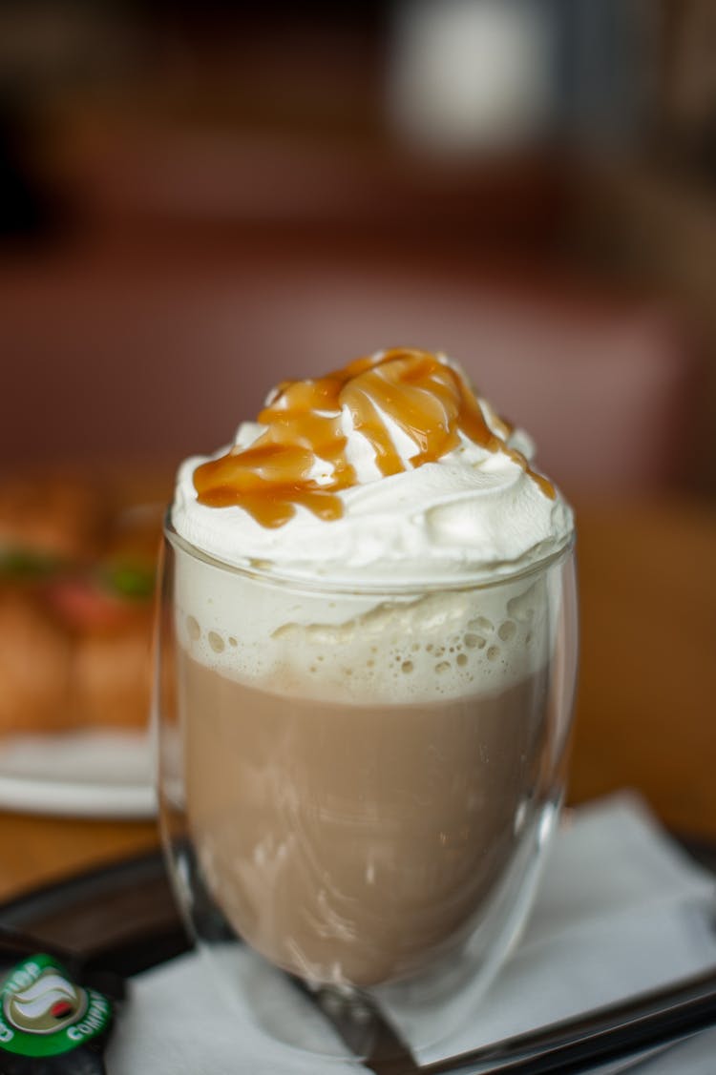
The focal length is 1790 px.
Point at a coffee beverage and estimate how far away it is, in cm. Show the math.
Position in the image: (368, 677)
Endpoints: (351, 983), (384, 355)
Apparent span = √((384 − 351)² + (983 − 355)²) = 629 px
True span ≈ 13.5 cm
Distance = focal length × true span / apparent span = 1790 × 13.5 / 629 = 38.4 cm
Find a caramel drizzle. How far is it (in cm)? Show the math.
Position in the image: (323, 435)
Endpoints: (194, 484), (472, 394)
Apparent span = √((472 − 194)² + (484 − 394)²) = 292 px
True span ≈ 6.2 cm
Distance = focal length × true span / apparent span = 1790 × 6.2 / 292 = 38.0 cm
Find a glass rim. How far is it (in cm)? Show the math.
Position in the image: (357, 583)
Endpoints: (170, 544), (567, 557)
Apparent span = √((567 − 170)² + (557 − 544)²) = 397 px
True span ≈ 8.1 cm
Distance = focal length × true span / apparent span = 1790 × 8.1 / 397 = 36.5 cm
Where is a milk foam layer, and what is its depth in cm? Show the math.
Position in the image: (365, 636)
Endpoints: (178, 627), (553, 646)
Apparent span = √((553 − 178)² + (646 − 627)²) = 375 px
True span ≈ 7.8 cm
Distance = focal length × true span / apparent span = 1790 × 7.8 / 375 = 37.2 cm
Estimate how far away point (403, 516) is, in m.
0.36
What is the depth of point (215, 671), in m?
0.39
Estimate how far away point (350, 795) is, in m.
0.38
